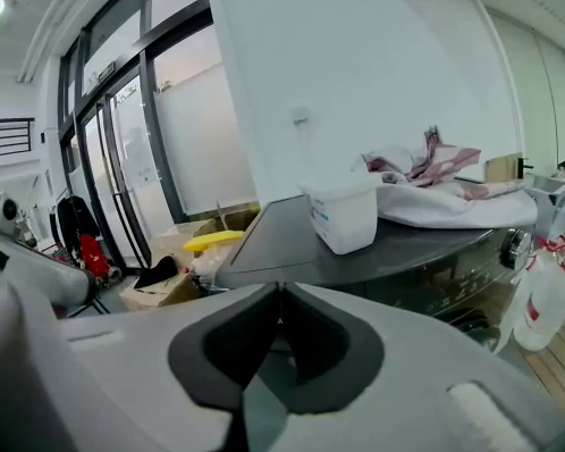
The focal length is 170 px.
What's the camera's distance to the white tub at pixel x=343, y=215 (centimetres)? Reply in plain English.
Its depth is about 17.8 cm.
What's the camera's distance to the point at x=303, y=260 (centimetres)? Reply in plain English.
Its depth is about 23.6 cm.
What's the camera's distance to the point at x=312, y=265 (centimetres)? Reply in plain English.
Its depth is about 22.0 cm.
